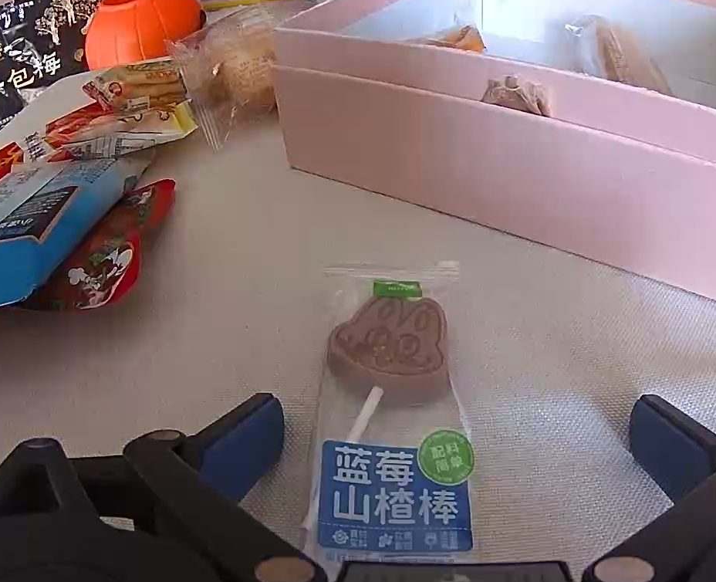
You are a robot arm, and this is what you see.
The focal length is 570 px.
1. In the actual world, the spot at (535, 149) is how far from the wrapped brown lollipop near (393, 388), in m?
Approximately 0.087 m
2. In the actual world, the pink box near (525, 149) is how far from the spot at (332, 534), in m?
Approximately 0.129 m
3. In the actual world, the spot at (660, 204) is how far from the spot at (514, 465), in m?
Approximately 0.091 m
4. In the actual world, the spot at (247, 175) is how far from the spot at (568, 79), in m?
Approximately 0.152 m
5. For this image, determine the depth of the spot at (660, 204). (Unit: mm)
Approximately 158 mm
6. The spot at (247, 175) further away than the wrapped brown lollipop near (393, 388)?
Yep
